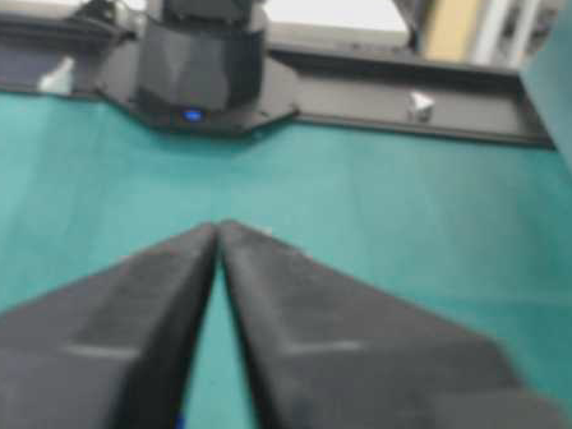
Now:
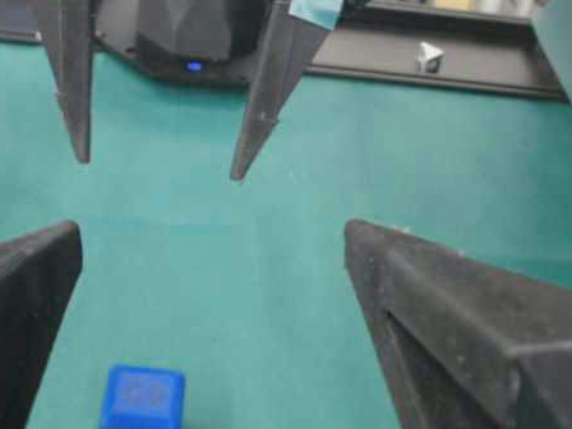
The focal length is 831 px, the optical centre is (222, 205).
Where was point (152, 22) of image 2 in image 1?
[152, 73]
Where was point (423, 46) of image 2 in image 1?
[414, 96]
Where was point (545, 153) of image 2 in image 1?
[534, 200]
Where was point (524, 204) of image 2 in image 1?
[514, 249]
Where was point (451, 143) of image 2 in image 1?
[442, 190]
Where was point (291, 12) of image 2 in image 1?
moved
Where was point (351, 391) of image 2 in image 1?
out of view
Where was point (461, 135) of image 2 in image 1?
[452, 183]
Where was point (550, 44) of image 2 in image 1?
[538, 94]
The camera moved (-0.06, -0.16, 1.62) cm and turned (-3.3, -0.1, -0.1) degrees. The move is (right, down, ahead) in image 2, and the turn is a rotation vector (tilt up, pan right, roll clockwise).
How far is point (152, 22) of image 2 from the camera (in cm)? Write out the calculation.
Match in image 1: (152, 73)
Lens distortion: small
With the camera's turn undone = (152, 73) rotated by (3.3, 0.1, 0.1) degrees = (153, 23)
Disparity in x = 153 - 152 = 1 px, too small to triangulate
Depth ≈ 67.0 cm
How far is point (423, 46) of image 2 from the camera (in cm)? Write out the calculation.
Match in image 1: (414, 96)
Lens distortion: small
With the camera's turn undone = (414, 96) rotated by (3.3, 0.1, 0.1) degrees = (418, 47)
Disparity in x = 418 - 423 = -5 px, too small to triangulate
Depth ≈ 75.2 cm
